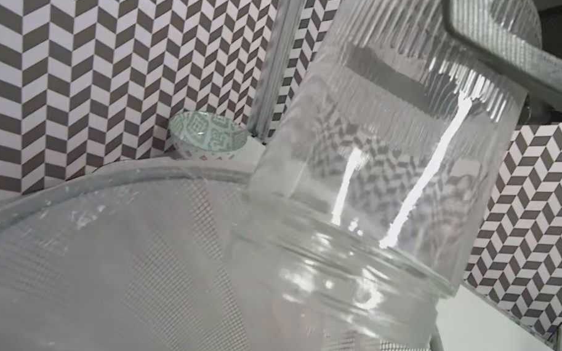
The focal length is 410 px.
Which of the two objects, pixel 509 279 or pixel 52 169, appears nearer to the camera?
pixel 52 169

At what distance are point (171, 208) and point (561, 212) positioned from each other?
595 millimetres

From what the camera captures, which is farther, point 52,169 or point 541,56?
point 52,169

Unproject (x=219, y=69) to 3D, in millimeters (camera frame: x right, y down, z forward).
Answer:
(-94, -166, 736)

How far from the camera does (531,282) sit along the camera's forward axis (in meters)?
0.66

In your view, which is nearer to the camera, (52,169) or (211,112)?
(52,169)

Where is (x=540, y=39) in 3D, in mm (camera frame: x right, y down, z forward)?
(91, -45, 127)

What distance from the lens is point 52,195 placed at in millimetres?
283

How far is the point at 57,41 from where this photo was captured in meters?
0.53

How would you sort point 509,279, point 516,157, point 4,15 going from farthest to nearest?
point 509,279 → point 516,157 → point 4,15

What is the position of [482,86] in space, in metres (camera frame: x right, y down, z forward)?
(0.064, -0.027, 0.121)

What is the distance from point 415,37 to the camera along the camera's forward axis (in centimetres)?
12.2

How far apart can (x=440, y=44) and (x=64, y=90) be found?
536mm

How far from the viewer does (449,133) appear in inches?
4.82

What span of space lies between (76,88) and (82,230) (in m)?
0.32

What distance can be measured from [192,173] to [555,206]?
58.0cm

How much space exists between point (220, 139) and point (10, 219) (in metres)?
0.50

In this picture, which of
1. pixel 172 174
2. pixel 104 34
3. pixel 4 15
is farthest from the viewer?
pixel 104 34

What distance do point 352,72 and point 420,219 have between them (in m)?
0.05

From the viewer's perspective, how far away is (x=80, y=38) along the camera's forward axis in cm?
54.4

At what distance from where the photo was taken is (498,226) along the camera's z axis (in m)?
0.67

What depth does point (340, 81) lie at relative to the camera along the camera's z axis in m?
0.13

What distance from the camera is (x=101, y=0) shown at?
0.53 m
